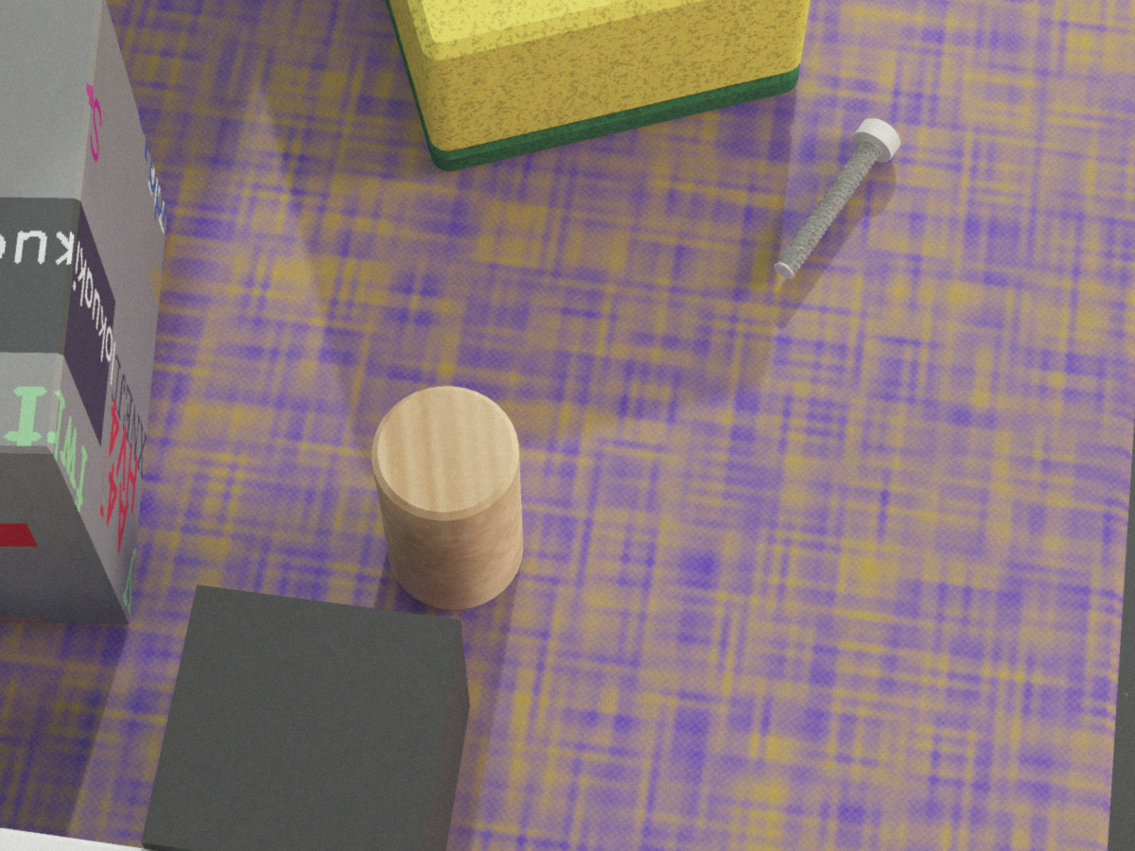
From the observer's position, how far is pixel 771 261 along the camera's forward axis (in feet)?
1.452

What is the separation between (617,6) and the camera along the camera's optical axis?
16.50 inches

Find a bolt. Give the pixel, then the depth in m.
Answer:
[868, 150], 0.445 m

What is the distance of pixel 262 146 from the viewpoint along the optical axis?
1.484 ft

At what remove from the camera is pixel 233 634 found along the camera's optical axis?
373 millimetres

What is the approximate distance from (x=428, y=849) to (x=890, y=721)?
3.21 inches

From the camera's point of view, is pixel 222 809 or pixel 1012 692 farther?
pixel 1012 692

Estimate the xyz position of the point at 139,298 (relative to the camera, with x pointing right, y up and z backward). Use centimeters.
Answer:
(-7.0, 2.1, -41.9)

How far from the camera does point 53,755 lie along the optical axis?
40.6 centimetres

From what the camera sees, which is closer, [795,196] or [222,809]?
[222,809]

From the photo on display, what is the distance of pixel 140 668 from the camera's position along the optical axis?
16.21 inches

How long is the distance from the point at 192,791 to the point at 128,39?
15.8 cm

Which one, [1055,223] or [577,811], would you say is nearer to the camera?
[577,811]

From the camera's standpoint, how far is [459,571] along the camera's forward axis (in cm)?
40.0

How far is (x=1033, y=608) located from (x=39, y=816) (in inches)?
6.36

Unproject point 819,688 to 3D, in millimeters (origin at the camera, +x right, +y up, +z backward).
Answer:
(40, -42, -410)

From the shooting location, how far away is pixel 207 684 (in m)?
0.370

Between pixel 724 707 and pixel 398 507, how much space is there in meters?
0.065
